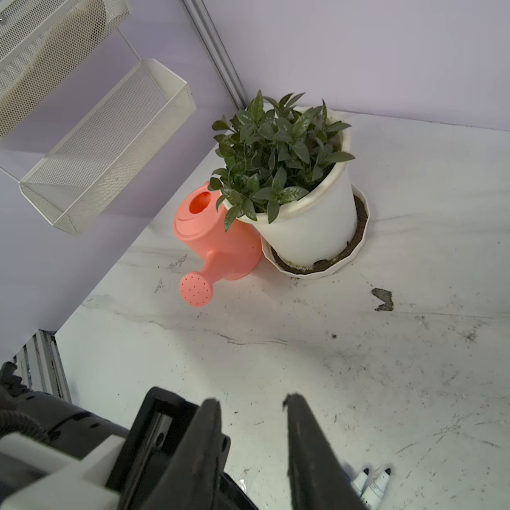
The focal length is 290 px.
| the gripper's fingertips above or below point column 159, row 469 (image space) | above |
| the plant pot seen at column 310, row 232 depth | 0.341 m |
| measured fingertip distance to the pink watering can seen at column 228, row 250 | 0.322 m |
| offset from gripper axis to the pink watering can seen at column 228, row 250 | left: 0.035 m / down: 0.097 m |
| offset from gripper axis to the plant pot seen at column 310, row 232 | right: 0.069 m / down: 0.048 m |
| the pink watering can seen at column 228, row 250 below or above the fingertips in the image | above |
